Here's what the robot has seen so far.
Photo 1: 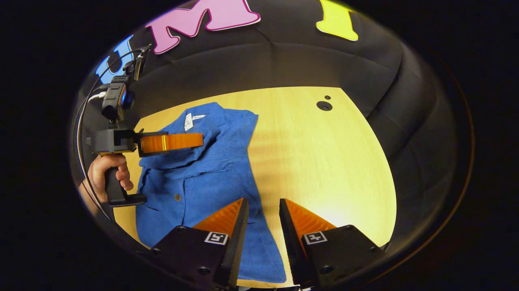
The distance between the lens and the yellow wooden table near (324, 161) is 28.3cm.
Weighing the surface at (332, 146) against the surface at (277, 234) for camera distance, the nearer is the surface at (277, 234).
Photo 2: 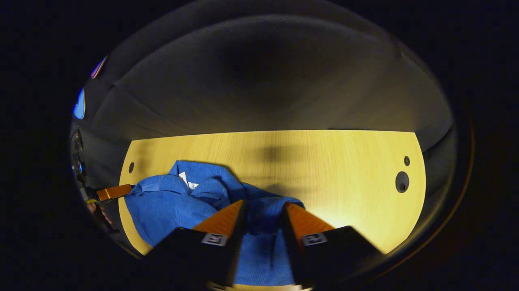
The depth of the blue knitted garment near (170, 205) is 22.4cm.
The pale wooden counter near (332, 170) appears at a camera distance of 21.1cm.
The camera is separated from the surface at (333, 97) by 15.9cm.
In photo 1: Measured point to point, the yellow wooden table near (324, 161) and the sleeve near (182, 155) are 36.2cm apart.
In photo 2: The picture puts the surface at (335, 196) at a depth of 18.8cm.
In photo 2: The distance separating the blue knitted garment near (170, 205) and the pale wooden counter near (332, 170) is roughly 36.1cm.
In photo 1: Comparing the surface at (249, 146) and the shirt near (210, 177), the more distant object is the surface at (249, 146).
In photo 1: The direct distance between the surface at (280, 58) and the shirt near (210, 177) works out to 46.7cm.
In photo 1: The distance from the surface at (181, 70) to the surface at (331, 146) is 57.7cm.
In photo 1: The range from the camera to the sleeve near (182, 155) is 30.5cm.
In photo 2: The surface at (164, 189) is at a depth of 24.3cm.
